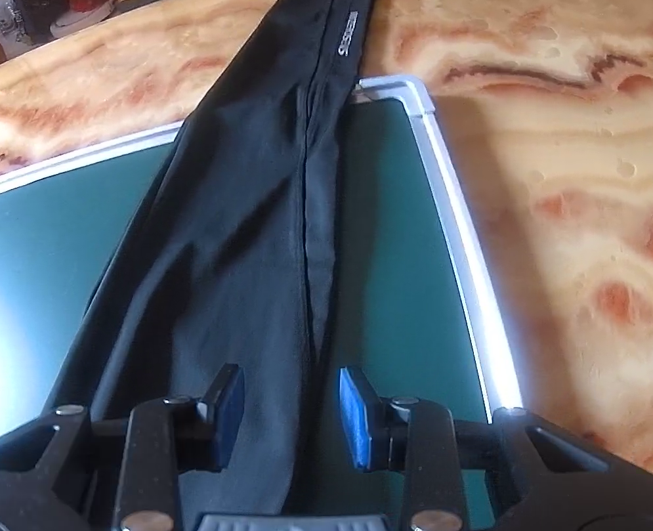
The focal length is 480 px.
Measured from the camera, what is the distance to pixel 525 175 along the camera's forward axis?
301 millimetres

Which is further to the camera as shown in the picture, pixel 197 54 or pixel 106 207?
pixel 197 54

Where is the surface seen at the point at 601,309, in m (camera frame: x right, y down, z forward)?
(0.156, 0.024, 0.246)

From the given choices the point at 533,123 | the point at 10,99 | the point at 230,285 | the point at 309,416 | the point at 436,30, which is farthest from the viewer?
the point at 10,99

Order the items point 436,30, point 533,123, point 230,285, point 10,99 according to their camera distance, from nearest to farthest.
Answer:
point 230,285, point 533,123, point 436,30, point 10,99

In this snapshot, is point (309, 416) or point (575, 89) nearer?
point (309, 416)

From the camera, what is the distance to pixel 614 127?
1.031 ft

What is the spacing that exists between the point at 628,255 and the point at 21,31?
2.208m

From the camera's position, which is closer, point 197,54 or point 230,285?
point 230,285

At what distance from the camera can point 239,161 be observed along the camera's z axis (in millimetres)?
321

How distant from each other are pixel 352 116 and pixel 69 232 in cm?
22.0

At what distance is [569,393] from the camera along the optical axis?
0.739 ft

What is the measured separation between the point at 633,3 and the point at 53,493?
607 millimetres

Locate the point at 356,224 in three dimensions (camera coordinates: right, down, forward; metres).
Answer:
(0.018, -0.024, 0.285)

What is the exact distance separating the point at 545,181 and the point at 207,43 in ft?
1.132

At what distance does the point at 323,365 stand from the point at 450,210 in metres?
0.117

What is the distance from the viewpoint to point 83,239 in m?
0.315

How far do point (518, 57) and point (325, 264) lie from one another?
260 millimetres

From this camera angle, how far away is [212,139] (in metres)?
0.336

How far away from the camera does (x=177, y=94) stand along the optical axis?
407mm

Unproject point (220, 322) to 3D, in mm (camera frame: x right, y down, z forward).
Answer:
(-57, 31, 258)

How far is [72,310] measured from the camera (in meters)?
0.284

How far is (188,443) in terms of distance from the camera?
85mm
